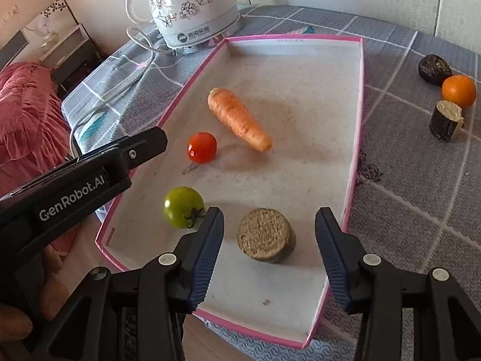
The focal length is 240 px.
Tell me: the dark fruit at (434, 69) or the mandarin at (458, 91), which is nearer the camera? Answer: Going with the mandarin.
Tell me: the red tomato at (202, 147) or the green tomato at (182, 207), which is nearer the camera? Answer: Going with the green tomato.
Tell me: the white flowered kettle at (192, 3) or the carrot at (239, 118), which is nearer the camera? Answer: Going with the carrot.
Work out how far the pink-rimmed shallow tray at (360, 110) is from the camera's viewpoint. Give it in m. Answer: 0.183 m, roughly.
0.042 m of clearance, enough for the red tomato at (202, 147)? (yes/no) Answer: yes
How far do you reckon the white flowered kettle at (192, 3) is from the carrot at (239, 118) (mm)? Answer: Roughly 233 mm.
